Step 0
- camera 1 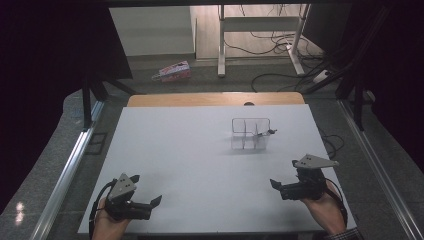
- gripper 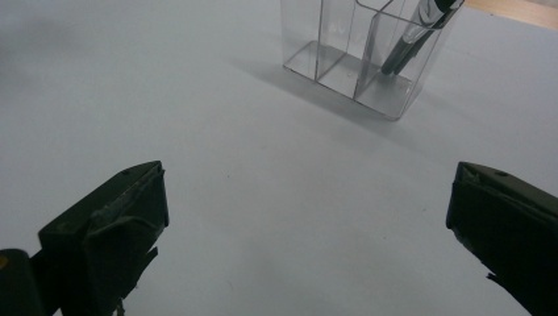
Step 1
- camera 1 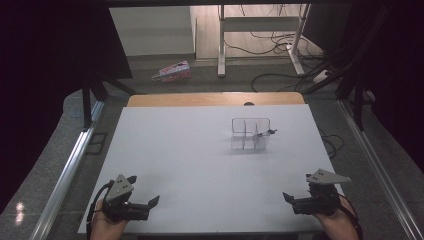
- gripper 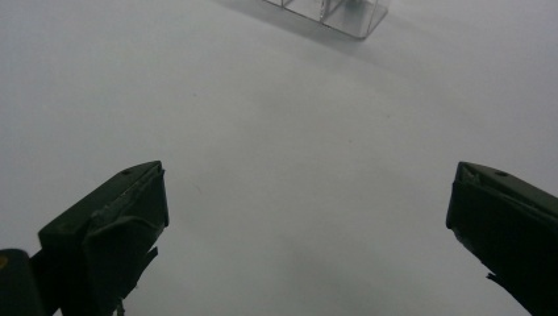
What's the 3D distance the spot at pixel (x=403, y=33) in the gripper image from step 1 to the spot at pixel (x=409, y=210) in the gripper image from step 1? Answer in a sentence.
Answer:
It comes to 167 millimeters.
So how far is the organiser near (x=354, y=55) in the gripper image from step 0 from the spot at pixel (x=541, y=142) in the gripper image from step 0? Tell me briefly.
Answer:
~166 millimeters
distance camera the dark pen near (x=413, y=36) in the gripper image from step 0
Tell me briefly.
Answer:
Maybe 183 millimeters.
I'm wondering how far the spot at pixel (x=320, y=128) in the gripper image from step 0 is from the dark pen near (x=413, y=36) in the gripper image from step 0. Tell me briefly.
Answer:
Looks like 95 millimeters.
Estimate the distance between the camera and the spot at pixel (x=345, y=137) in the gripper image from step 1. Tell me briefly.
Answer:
Estimated at 196 millimeters.
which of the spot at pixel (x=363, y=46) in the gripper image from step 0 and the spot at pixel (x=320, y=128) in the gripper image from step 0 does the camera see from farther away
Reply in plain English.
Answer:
The spot at pixel (x=320, y=128) in the gripper image from step 0.
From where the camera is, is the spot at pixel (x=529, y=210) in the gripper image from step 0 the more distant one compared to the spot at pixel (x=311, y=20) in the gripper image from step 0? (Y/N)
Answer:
N
